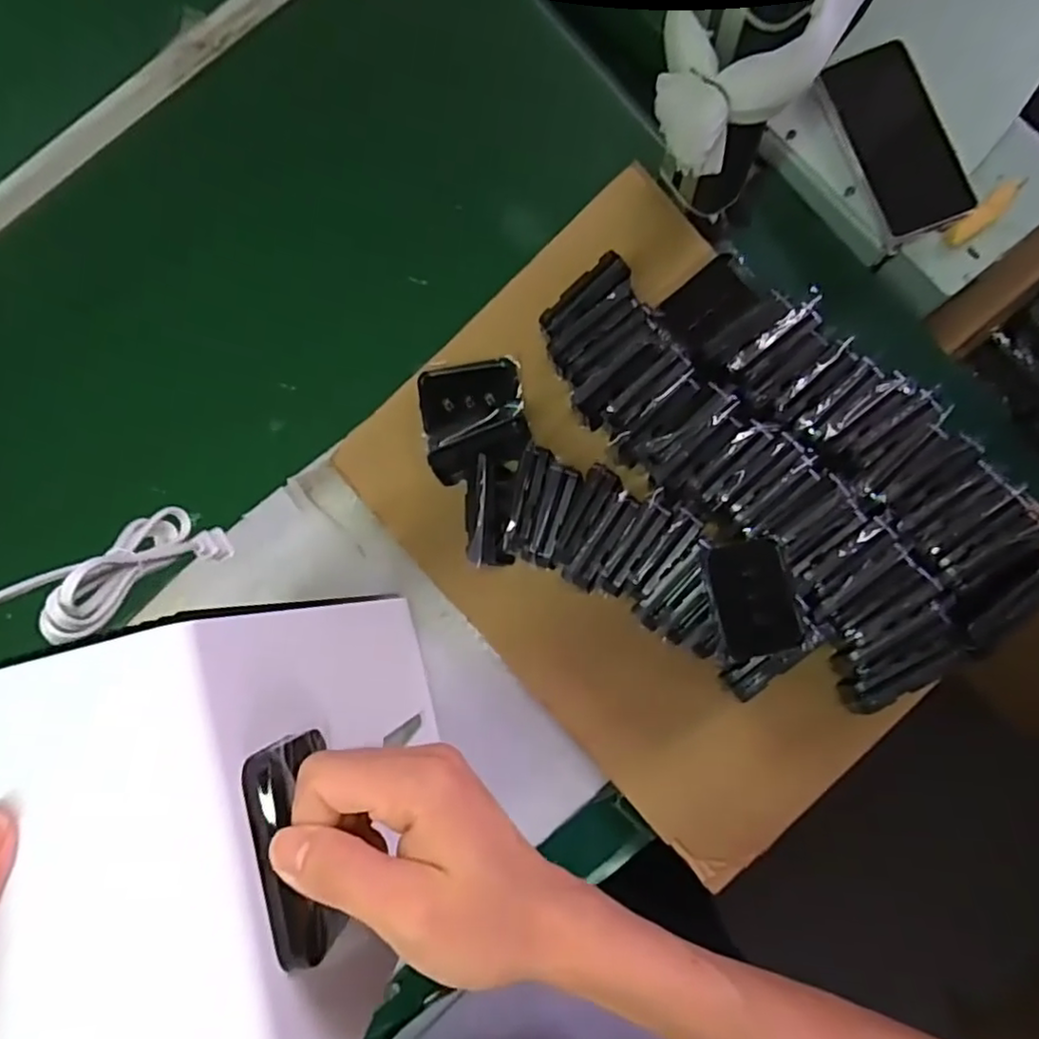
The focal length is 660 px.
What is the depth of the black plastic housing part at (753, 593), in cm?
49.7
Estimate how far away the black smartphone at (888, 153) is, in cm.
55.0
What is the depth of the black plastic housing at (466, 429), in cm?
55.4
